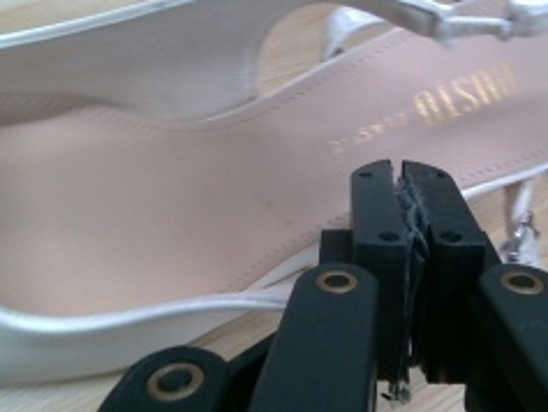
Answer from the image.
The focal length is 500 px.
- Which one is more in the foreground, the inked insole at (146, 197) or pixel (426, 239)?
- pixel (426, 239)
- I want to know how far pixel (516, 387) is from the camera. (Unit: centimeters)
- I'd say 5.9 centimeters.
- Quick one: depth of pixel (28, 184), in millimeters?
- 149 millimeters, roughly.
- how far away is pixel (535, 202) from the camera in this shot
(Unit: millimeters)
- It's 193 millimeters away.
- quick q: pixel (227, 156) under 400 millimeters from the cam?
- Yes
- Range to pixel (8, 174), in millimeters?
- About 148 millimeters.
